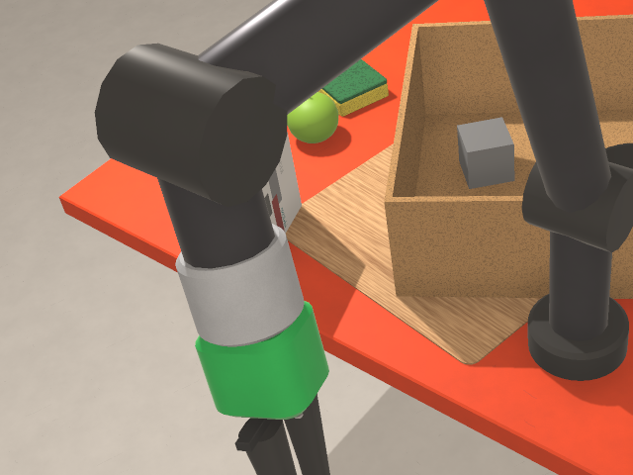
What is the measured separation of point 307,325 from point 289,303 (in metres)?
0.02

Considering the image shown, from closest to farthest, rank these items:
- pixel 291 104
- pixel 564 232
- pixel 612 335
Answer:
pixel 291 104 → pixel 564 232 → pixel 612 335

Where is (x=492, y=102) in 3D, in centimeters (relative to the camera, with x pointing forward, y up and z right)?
(119.0, 15.4, 20.0)

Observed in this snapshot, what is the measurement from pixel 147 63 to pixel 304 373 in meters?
0.18

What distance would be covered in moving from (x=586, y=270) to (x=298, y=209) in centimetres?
37.4

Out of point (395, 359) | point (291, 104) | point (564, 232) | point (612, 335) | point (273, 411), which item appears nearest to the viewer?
point (291, 104)

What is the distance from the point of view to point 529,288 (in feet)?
3.19

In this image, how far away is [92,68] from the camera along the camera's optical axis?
2.82m

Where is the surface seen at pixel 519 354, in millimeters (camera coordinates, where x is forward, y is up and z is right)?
(933, -105, 182)

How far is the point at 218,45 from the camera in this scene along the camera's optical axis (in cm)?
51.6

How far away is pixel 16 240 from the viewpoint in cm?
231.8

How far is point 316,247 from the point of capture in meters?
1.07

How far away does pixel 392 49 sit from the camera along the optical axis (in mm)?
1337

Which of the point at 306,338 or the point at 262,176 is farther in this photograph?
the point at 306,338

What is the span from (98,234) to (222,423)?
0.64 m

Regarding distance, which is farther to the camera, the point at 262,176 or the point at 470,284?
the point at 470,284

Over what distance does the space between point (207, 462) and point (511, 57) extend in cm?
128.8

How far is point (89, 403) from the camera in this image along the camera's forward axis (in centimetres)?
193.1

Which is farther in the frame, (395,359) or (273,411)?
(395,359)

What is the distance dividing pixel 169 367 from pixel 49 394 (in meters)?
0.23

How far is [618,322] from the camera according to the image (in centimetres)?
89.9

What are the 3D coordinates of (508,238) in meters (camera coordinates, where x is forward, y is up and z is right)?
(0.935, -0.001, 0.172)

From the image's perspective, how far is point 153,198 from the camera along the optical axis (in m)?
1.18
